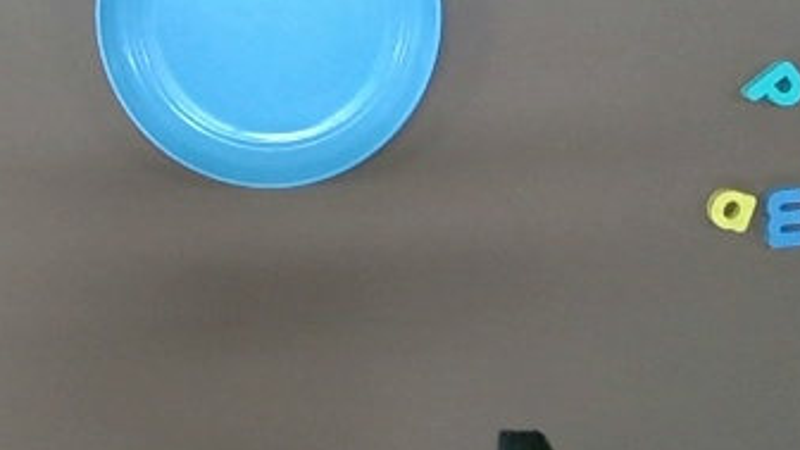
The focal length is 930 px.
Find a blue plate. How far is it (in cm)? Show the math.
Pixel: (270, 15)
Edge pixels: (96, 15), (441, 15)
Size in pixels = 441 - 96 = 345 px
Actual size ≈ 19.8 cm
Depth = focal length * actual size / size in pixels = 930 * 19.8 / 345 = 53.4 cm
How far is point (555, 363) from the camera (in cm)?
58.1
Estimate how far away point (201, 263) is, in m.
0.574
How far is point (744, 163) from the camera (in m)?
0.558
